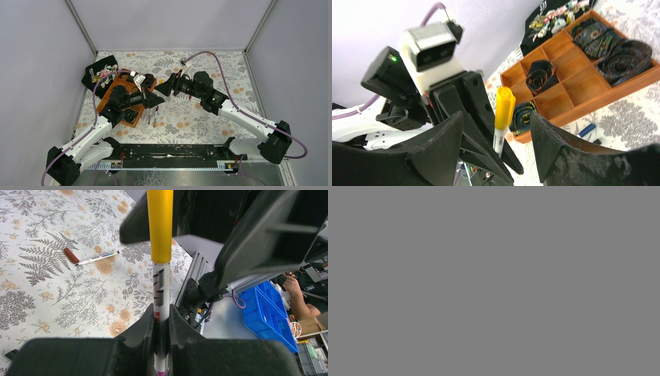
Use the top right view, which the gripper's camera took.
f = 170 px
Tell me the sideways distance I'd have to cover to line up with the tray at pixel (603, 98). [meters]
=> 0.228 right
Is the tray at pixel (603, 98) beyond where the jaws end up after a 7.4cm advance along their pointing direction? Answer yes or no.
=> Yes.
